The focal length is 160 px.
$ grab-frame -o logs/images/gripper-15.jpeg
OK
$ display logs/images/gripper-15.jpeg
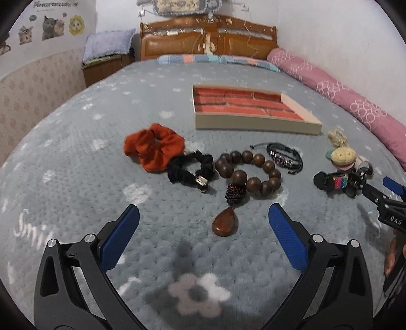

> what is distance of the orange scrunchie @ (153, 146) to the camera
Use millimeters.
roughly 216 millimeters
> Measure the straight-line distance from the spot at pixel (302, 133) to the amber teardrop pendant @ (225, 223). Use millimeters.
roughly 313 millimeters
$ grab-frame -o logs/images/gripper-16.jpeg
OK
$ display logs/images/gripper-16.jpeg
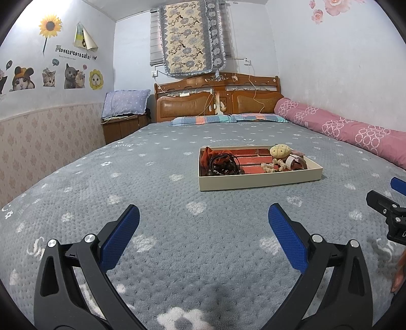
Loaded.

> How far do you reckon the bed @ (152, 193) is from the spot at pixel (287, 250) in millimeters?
roughly 318 millimeters
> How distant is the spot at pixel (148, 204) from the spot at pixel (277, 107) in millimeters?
roughly 1927 millimeters
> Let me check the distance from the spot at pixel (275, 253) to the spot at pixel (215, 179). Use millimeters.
roughly 198 millimeters
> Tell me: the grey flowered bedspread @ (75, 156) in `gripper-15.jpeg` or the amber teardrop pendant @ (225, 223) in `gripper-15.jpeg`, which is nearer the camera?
the amber teardrop pendant
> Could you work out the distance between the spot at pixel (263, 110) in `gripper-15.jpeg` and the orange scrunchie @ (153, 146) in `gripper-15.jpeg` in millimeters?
roughly 336 millimeters
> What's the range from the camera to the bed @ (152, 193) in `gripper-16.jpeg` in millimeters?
roughly 342 millimeters
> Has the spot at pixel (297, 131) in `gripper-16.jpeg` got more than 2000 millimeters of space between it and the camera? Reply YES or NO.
NO
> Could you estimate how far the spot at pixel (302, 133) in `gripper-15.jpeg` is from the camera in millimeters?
roughly 326 millimeters
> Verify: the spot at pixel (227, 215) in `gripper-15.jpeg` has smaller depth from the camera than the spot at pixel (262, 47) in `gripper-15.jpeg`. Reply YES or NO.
YES
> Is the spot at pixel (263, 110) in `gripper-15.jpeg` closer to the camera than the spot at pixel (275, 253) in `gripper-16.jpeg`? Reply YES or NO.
NO
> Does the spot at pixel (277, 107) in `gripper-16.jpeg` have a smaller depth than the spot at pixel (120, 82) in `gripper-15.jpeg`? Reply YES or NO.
NO
